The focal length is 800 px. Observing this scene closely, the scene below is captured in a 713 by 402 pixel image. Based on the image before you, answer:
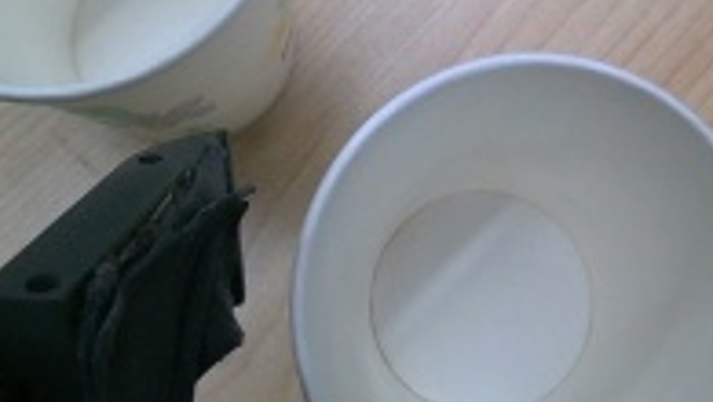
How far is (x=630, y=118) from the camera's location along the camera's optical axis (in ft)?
0.409

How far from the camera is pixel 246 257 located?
0.644ft

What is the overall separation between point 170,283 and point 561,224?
13.0cm

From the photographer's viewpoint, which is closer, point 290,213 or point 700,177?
point 700,177

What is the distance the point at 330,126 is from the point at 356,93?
0.035ft

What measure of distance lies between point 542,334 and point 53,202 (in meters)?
0.121

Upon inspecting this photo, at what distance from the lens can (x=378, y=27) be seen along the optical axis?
0.666 ft

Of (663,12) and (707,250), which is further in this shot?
(663,12)

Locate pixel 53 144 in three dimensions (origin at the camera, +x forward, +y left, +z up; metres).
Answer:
(0.202, 0.072, 0.014)

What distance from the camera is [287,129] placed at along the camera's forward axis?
0.200 meters

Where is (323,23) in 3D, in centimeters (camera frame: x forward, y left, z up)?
(20.4, 0.8, 4.5)

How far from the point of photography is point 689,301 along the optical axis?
0.137 m

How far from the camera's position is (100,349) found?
71 mm

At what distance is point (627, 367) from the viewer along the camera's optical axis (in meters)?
0.160

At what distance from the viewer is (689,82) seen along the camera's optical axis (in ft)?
0.646

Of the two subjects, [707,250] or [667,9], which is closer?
[707,250]

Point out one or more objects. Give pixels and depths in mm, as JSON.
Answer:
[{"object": "smooth paper cup", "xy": [535, 308], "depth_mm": 191}]
